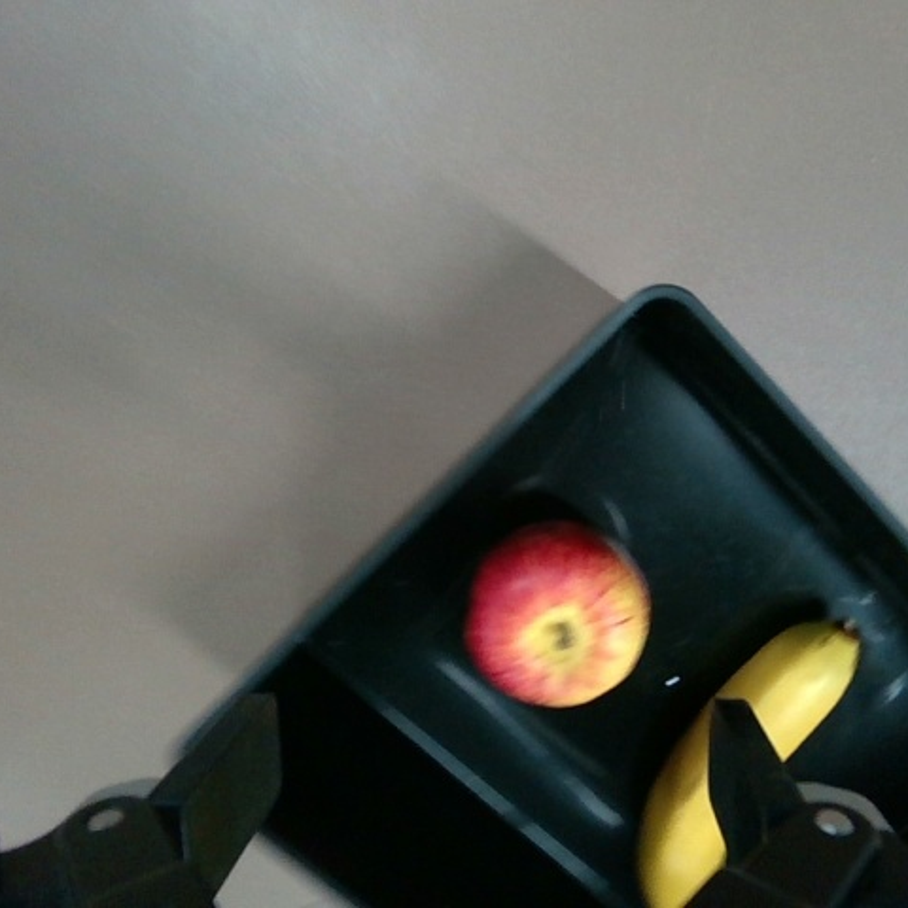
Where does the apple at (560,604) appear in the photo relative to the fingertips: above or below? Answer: Above
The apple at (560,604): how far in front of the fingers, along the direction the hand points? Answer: Approx. 11.5 centimeters
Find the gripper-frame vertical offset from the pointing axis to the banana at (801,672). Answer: 4.5 centimeters down
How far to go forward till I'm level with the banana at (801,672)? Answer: Approx. 15.6 centimeters
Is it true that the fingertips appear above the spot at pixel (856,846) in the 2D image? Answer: Yes
